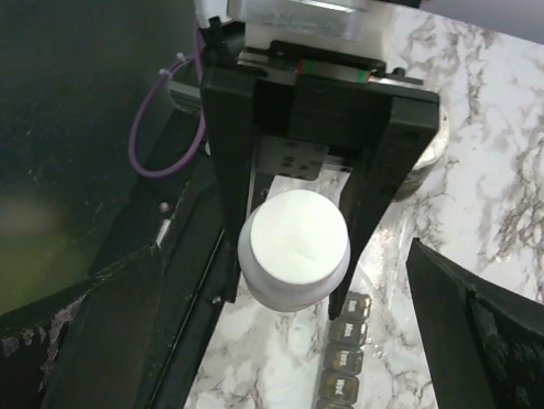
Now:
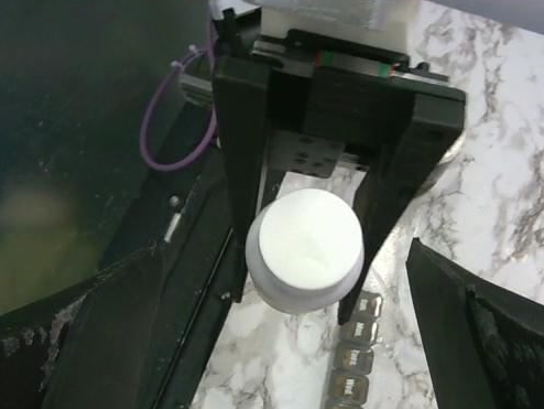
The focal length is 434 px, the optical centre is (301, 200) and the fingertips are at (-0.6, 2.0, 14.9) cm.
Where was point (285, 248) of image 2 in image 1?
[275, 245]
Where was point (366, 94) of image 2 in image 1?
[346, 99]
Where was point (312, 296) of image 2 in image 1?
[301, 290]
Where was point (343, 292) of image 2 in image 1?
[331, 286]
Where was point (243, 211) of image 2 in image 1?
[234, 213]
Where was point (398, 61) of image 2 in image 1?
[374, 67]
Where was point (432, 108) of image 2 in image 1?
[408, 110]
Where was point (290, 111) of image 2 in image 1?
[275, 118]
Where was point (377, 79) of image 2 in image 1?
[356, 85]
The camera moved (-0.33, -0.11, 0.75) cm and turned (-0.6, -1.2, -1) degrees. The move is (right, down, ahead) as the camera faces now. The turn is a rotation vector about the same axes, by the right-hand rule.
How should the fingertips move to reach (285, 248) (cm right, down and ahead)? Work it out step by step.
In image 1: (275, 245)
Lens distortion: small
Without the rotation = (275, 245) rotated by (0.6, 1.2, 1) degrees = (283, 240)
Shift in y = 240 - 248 = -8 px, too small to triangulate
Estimated depth: about 15.8 cm
Right of the camera = (x - centre x) * depth / focal length = (285 - 301) * 15.8 / 434 = -0.6 cm
Down from the camera = (y - centre y) * depth / focal length = (248 - 200) * 15.8 / 434 = 1.7 cm
From the fingertips = (right, down, depth) - fingertips = (-0.6, 1.7, 15.8) - (-0.6, 2.0, 14.9) = (0.0, -0.3, 0.9) cm
Would closing now pinch that exact spot? maybe
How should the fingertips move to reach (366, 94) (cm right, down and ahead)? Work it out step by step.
In image 1: (346, 99)
Lens distortion: small
Without the rotation = (346, 99) rotated by (0.6, 1.2, 1) degrees = (357, 95)
Shift in x = 357 - 366 = -9 px, too small to triangulate
Estimated depth: about 17.1 cm
Right of the camera = (x - centre x) * depth / focal length = (366 - 301) * 17.1 / 434 = 2.6 cm
Down from the camera = (y - centre y) * depth / focal length = (94 - 200) * 17.1 / 434 = -4.2 cm
From the fingertips = (right, down, depth) - fingertips = (2.6, -4.2, 17.1) - (-0.6, 2.0, 14.9) = (3.2, -6.2, 2.2) cm
Would closing now pinch that exact spot? no
